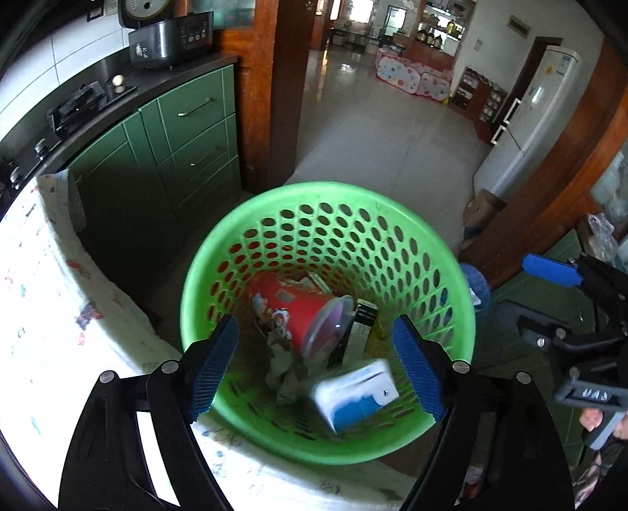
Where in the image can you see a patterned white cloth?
(35, 314)

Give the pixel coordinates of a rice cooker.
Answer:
(169, 31)

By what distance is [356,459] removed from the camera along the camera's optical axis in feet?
0.410

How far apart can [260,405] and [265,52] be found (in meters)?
0.921

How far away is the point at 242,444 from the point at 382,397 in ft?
0.398

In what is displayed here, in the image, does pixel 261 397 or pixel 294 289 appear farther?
pixel 294 289

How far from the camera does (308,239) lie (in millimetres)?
314

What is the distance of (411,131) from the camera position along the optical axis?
198.6cm

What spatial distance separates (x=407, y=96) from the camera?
2636 mm

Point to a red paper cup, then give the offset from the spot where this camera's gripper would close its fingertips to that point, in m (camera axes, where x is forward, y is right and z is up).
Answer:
(302, 310), offset (0.115, -0.014, -0.023)

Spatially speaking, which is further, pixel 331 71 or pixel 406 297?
pixel 331 71

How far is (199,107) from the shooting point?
60.5 cm

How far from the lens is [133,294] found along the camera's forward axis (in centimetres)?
72.6

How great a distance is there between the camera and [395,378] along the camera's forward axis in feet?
0.818

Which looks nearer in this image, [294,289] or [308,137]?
[294,289]

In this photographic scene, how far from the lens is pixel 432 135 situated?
6.703ft

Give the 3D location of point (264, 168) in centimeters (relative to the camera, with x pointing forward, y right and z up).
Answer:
(105.6, -23.8, 39.7)

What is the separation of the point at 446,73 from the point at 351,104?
2.280m

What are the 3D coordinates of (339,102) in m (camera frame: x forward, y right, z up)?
(2.077, 0.231, 1.511)

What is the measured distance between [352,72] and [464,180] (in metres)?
2.471

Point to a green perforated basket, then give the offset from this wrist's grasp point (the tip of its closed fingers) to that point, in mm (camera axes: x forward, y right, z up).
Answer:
(274, 219), offset (127, -45, 71)
